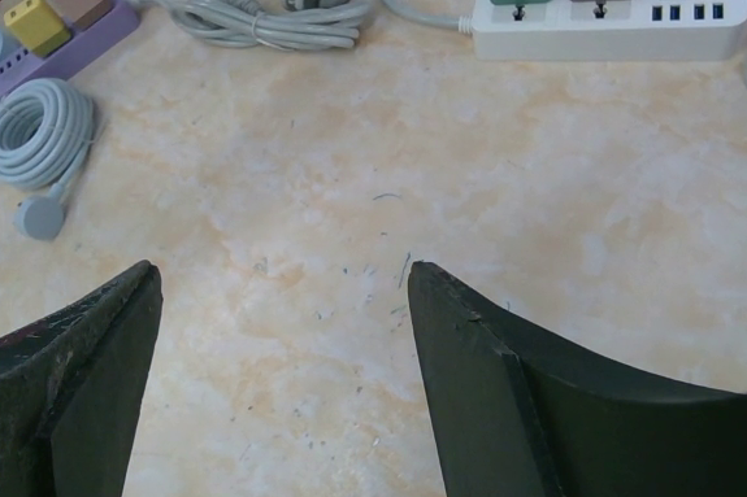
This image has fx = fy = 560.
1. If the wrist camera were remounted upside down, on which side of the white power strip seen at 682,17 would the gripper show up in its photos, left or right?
right
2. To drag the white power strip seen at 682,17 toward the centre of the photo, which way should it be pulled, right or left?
left
